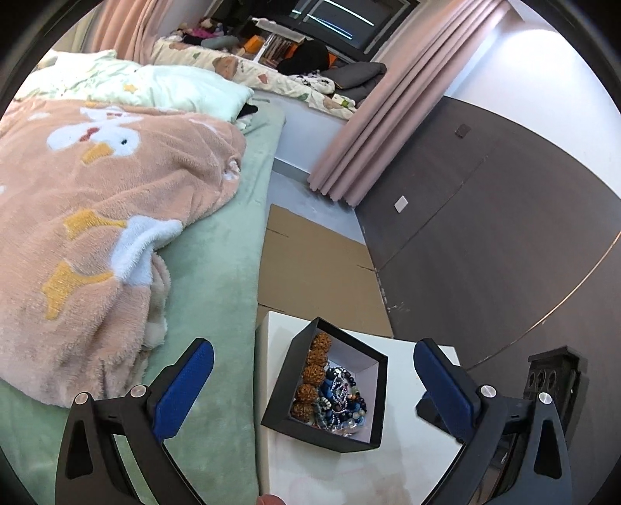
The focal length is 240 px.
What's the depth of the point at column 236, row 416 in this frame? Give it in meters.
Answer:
0.191
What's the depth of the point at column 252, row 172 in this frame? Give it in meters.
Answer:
0.506
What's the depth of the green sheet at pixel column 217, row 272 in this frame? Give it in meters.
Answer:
0.291
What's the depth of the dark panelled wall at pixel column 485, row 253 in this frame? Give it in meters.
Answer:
0.774
